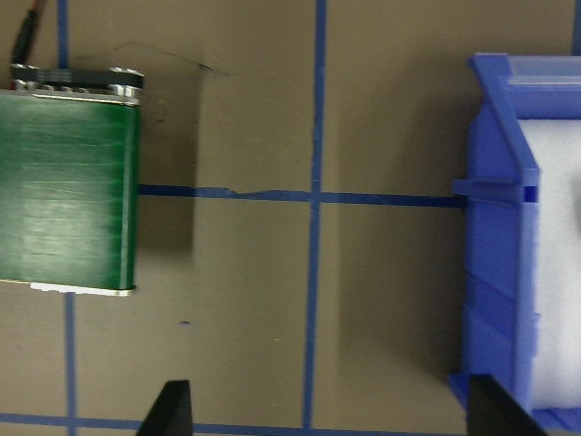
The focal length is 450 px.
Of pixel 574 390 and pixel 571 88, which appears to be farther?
pixel 574 390

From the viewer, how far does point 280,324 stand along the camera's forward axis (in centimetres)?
45.2

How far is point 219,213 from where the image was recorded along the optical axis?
440mm

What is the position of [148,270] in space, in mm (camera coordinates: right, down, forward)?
(-140, 52, 448)

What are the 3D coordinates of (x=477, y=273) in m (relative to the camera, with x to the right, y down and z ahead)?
(0.170, 0.051, 0.411)

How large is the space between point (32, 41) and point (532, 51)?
46.8 cm

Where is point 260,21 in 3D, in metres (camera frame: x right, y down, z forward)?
(-0.028, -0.183, 0.420)

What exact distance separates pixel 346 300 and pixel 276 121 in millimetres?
187

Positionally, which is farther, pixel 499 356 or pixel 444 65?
pixel 444 65

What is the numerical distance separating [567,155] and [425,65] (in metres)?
0.157

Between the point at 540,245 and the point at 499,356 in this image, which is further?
the point at 540,245

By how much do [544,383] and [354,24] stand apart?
390 mm

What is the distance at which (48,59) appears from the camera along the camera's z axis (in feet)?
1.400

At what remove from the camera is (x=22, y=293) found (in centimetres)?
45.3

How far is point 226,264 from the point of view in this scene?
446mm

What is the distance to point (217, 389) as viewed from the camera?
460mm

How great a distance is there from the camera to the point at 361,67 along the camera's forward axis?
0.423m

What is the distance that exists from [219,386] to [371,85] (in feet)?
1.090

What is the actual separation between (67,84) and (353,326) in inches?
13.28

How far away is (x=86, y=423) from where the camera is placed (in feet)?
1.531

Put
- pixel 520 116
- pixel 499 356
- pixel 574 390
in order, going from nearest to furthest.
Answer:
pixel 499 356 < pixel 520 116 < pixel 574 390

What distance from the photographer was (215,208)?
1.442 feet

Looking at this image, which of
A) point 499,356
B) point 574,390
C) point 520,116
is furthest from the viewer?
point 574,390
